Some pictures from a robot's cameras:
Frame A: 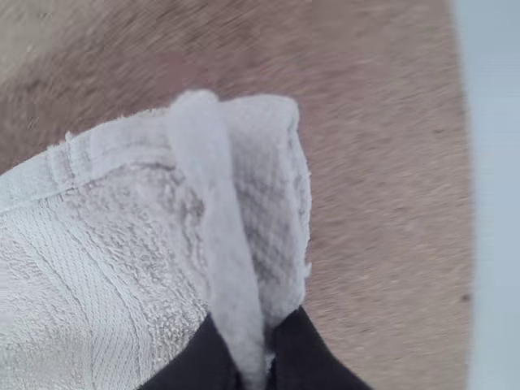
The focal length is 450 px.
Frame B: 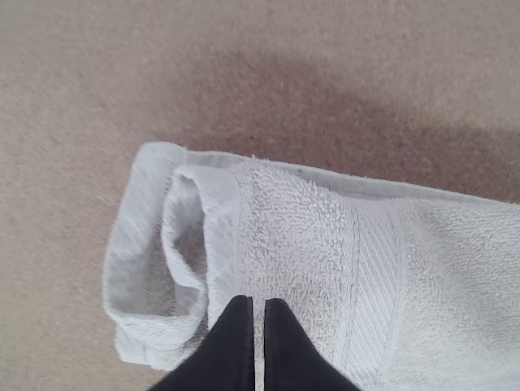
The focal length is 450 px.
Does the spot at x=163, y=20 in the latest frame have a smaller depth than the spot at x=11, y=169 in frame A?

No

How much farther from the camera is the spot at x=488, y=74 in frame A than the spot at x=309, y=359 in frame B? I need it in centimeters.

4.8

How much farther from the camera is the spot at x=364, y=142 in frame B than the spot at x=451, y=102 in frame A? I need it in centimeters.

10.0

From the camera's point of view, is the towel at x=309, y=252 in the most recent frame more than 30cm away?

No

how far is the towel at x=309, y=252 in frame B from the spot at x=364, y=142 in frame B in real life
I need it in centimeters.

7.6

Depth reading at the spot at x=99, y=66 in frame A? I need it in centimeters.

12.1

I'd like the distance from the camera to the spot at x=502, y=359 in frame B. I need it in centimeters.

17.1

